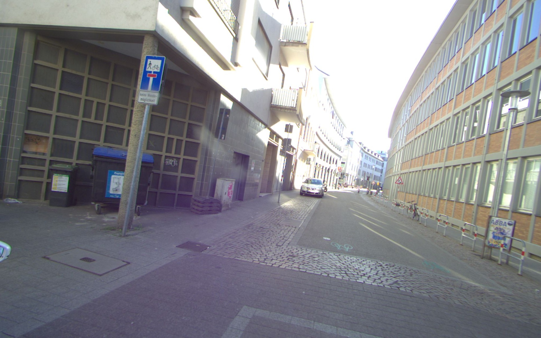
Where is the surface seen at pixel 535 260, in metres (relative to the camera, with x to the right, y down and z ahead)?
(8.51, 2.61, 8.97)

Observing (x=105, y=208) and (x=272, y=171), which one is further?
(x=272, y=171)

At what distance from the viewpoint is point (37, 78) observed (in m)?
6.21

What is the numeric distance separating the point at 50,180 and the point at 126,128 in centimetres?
203

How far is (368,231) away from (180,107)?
7.05 metres

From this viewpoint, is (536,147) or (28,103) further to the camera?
(536,147)

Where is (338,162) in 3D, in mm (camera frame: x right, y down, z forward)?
(17177, -3387, 71792)

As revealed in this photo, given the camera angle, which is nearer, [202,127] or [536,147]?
[202,127]

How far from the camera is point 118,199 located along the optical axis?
6292 millimetres

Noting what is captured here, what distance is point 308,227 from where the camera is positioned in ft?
28.0

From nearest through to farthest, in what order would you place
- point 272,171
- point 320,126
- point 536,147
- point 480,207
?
point 536,147, point 480,207, point 272,171, point 320,126

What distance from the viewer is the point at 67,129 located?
6.61m

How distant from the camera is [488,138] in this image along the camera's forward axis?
1284cm

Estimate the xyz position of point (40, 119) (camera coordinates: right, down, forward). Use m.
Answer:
(-5.27, -1.27, 6.35)

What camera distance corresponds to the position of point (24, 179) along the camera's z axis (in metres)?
6.24

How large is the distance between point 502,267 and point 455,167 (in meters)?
10.4

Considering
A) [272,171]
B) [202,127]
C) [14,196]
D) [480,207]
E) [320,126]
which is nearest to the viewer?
[14,196]

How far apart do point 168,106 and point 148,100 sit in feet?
9.50

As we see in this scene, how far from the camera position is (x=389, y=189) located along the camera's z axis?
42.3 metres

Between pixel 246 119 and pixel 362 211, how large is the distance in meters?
8.82

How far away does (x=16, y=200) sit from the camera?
6.20 metres

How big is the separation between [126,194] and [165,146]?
274 cm

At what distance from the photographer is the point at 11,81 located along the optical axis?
5.96 metres
